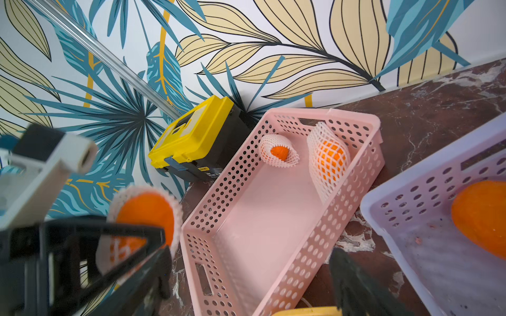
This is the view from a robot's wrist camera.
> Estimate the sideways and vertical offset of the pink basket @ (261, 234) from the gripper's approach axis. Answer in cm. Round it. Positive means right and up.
(+2, -20)
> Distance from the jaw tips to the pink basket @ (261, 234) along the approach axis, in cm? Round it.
19
